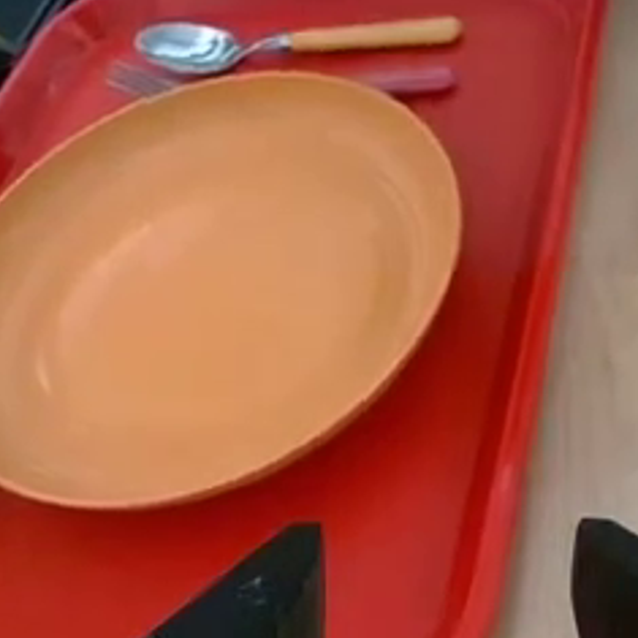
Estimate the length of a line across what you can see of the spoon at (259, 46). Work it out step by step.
True span: about 18.5 cm
Edges: (137, 49), (441, 43)
Apparent span = sqrt((441 - 137)^2 + (49 - 43)^2) = 304 px
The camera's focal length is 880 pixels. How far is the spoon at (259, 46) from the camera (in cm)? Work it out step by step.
Depth = focal length * true span / apparent span = 880 * 18.5 / 304 = 53.6 cm
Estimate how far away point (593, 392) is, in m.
0.343
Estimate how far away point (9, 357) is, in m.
0.414
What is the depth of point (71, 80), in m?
0.566
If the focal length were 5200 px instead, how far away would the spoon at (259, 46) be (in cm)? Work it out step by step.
Depth = focal length * true span / apparent span = 5200 * 18.5 / 304 = 316.4 cm
